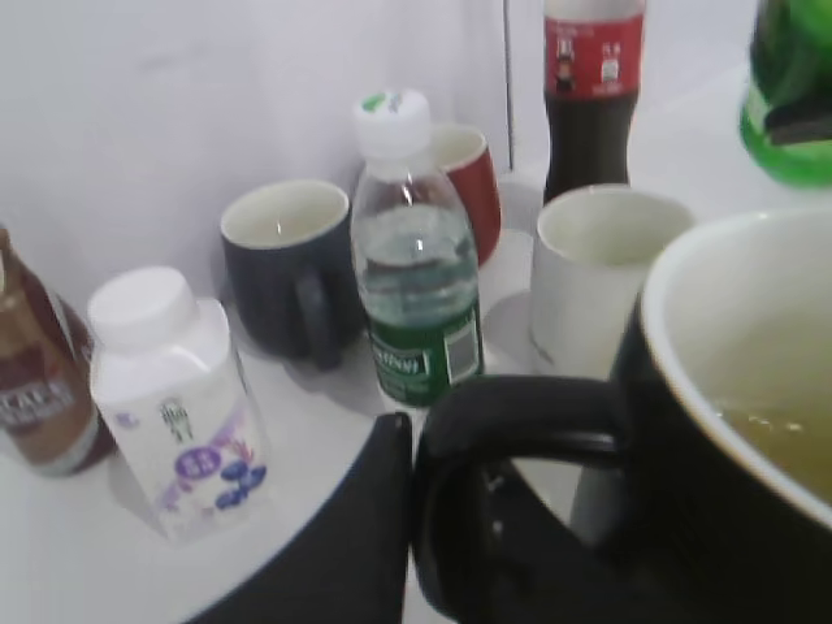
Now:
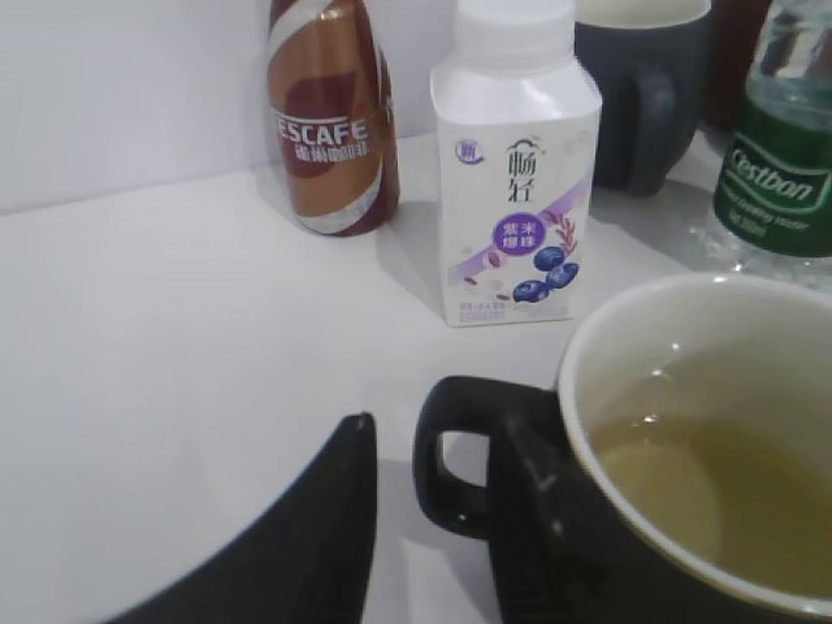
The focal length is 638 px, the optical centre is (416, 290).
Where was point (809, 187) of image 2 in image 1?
[415, 361]
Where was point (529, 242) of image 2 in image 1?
[210, 465]
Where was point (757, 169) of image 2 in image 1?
[382, 354]
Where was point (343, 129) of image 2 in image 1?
[42, 390]
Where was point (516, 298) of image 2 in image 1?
[221, 506]
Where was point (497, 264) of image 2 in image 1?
[190, 489]
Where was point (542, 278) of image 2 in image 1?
[236, 486]
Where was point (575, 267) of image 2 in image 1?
[262, 468]
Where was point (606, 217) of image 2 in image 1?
[314, 387]
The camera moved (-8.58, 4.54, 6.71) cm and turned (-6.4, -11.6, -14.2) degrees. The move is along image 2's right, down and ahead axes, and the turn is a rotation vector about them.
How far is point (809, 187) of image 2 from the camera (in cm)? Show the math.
Same point in image 1: (415, 361)
Lens distortion: small
Without the rotation = (415, 361) rotated by (6.4, 11.6, 14.2) degrees = (535, 304)
Shift in x = 535 − 809 = -274 px
Pixels from centre = 535 − 416 = 119 px
Depth = (focal length × move right − pixels from centre × move ahead) / shift = (638 × (-8.58) − 119 × 6.71) / (-274) = (-5474.04 − 798.49) / (-274) = -6272.53 / (-274) = 22.9 cm
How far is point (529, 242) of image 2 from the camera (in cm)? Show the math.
Same point in image 1: (210, 465)
Lens distortion: small
Without the rotation = (210, 465) rotated by (6.4, 11.6, 14.2) degrees = (322, 348)
Shift in x = 322 − 529 = -207 px
Pixels from centre = 322 − 416 = -94 px
Depth = (focal length × move right − pixels from centre × move ahead) / shift = (638 × (-8.58) − (-94) × 6.71) / (-207) = (-5474.04 − (-630.74)) / (-207) = -4843.3 / (-207) = 23.4 cm
